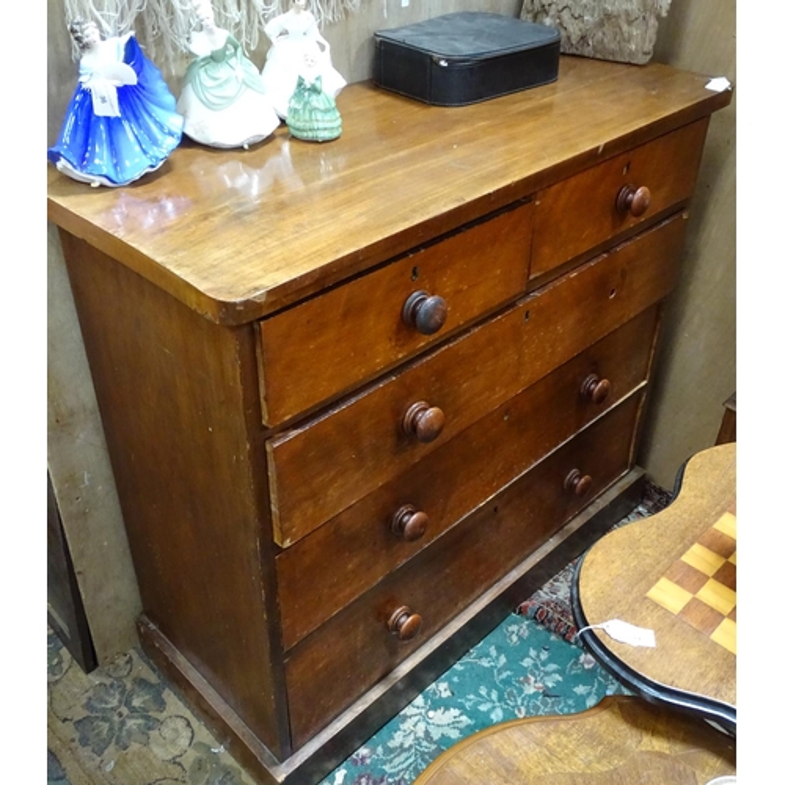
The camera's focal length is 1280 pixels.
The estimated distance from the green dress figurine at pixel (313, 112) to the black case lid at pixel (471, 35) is 0.37 m.
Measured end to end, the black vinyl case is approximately 0.29 m.
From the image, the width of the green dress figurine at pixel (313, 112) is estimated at 0.07 m.
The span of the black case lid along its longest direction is 0.29 m.
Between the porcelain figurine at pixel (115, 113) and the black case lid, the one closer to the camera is the porcelain figurine.
